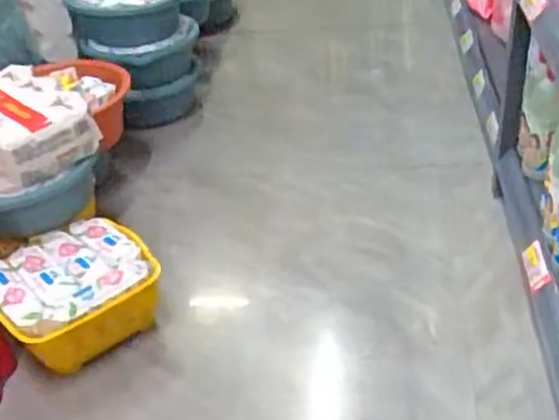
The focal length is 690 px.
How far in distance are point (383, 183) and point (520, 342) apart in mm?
566

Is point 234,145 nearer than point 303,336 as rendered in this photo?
No

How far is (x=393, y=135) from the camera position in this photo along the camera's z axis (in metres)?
1.59

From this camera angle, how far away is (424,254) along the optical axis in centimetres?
122.3

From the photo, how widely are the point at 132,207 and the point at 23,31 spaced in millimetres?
455

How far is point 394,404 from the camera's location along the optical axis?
97.1cm

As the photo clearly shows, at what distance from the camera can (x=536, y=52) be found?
1.06m

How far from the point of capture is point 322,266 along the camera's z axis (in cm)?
121.8

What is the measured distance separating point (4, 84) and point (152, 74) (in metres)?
0.38

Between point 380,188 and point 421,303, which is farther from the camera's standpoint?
point 380,188

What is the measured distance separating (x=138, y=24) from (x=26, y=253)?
59.1 cm

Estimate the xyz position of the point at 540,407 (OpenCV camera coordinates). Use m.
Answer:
(0.352, 0.266, 0.895)

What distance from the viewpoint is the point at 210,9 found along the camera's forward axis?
1.85 metres

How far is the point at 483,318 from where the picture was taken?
3.344 feet

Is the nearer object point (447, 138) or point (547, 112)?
point (547, 112)

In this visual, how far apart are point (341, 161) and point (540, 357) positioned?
693mm

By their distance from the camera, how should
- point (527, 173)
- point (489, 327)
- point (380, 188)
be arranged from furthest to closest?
1. point (380, 188)
2. point (527, 173)
3. point (489, 327)

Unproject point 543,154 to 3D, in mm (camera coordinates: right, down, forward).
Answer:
(413, -87, 1055)

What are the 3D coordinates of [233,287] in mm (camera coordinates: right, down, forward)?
(-79, 134, 1186)

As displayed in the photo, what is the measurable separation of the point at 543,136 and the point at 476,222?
0.860ft

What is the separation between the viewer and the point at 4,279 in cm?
101.9

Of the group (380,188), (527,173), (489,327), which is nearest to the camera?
(489,327)

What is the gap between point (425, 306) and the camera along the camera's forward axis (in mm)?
1067
